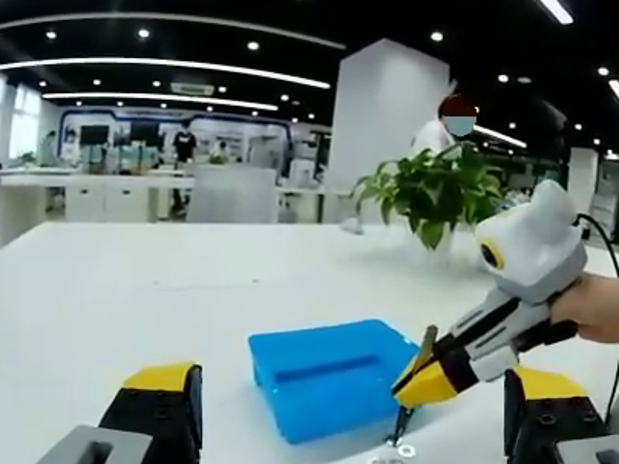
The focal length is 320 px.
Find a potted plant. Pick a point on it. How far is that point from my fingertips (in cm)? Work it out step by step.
Where the fingertips would meet: at (366, 365), depth: about 11.6 cm
Potted plant: at (438, 190), depth: about 72.7 cm
Forward = object depth - fingertip depth = 72.7 - 11.6 = 61.1 cm
Right of the fingertips: about 18.5 cm
Down from the fingertips: about -11.2 cm
Total distance = sqrt(forward^2 + right^2 + down^2) = sqrt(61.1^2 + 18.5^2 + (-11.2)^2) = 64.8 cm
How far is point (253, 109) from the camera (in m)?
4.998
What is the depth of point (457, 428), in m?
0.261
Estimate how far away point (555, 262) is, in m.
0.193
